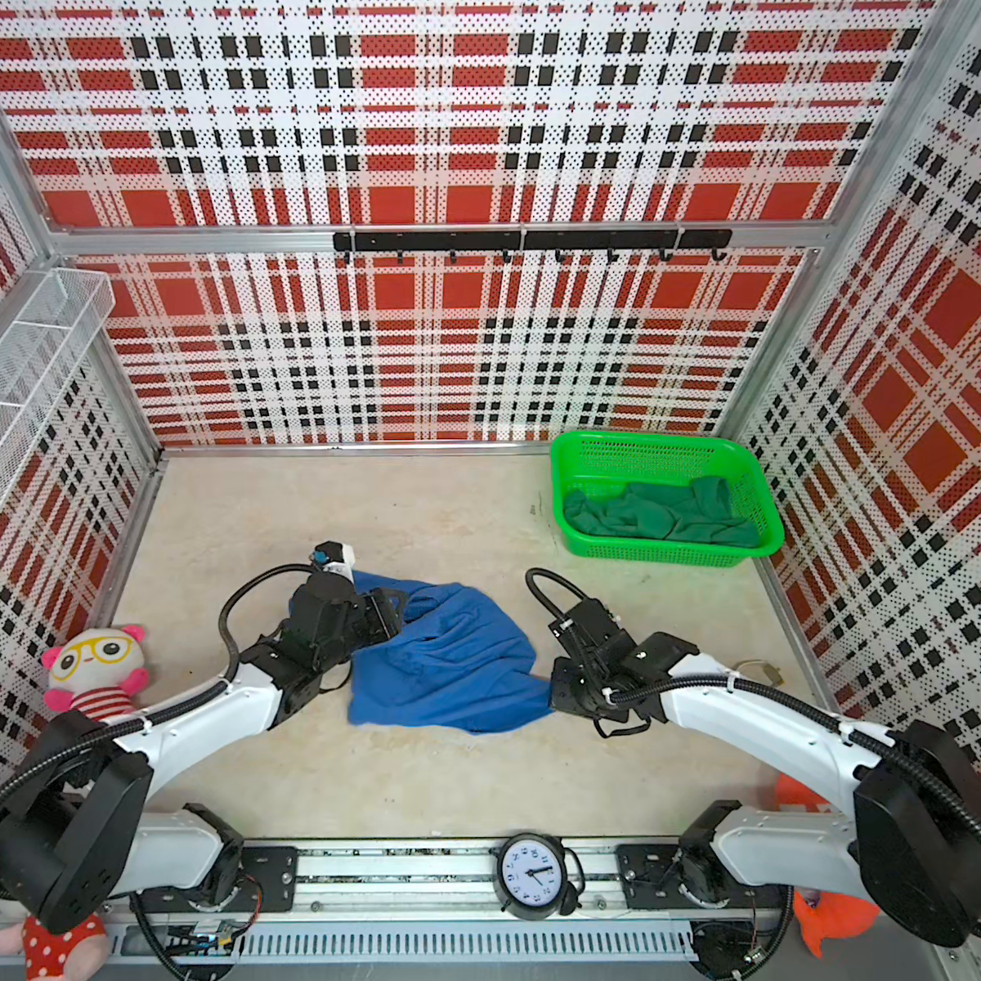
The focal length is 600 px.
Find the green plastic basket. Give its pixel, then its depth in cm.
(582, 462), 114.5 cm
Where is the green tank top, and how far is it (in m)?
(699, 512), 1.109 m
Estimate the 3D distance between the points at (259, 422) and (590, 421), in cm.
69.2
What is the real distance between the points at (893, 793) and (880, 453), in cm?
61.2
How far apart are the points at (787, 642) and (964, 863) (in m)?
0.606
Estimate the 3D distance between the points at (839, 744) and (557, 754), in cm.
44.2
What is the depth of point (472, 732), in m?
0.855
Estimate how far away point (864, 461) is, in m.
0.880
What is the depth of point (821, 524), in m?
0.972
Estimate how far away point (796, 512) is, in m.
1.038
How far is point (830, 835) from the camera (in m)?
0.514
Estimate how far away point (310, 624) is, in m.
0.657
